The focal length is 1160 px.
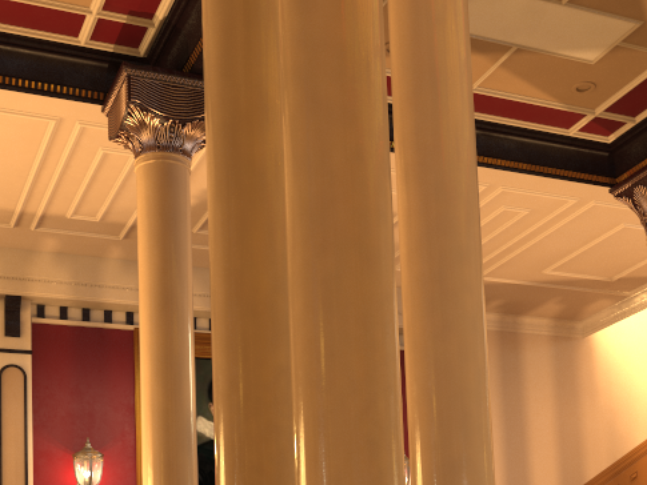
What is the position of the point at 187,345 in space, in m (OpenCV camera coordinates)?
(-0.89, 0.67, 7.71)

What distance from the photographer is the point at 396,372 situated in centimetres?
367

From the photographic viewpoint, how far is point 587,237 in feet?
40.9

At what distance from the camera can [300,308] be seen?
370cm

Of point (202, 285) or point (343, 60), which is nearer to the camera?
point (343, 60)

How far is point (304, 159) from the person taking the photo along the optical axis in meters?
3.85

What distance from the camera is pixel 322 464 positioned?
137 inches

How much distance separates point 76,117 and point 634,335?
8872mm

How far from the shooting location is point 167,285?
7.78 metres

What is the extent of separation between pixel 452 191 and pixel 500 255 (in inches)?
317

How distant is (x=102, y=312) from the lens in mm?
12779

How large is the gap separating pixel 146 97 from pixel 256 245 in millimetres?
3741

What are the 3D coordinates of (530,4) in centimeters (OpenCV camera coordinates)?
(134, -152, 810)

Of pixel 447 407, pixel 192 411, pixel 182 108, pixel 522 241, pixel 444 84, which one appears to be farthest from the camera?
pixel 522 241

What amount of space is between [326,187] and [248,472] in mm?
1122

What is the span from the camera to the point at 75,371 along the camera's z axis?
40.7ft

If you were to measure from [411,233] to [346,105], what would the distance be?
1.17 m

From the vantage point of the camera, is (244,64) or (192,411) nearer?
(244,64)

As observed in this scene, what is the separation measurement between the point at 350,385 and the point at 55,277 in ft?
30.0

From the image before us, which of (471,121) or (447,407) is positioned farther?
(471,121)

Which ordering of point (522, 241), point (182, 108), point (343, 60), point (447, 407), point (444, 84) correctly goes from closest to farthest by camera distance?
1. point (343, 60)
2. point (447, 407)
3. point (444, 84)
4. point (182, 108)
5. point (522, 241)

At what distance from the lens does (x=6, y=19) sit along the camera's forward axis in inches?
321

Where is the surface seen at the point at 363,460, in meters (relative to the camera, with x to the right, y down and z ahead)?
(0.12, 0.65, 3.47)
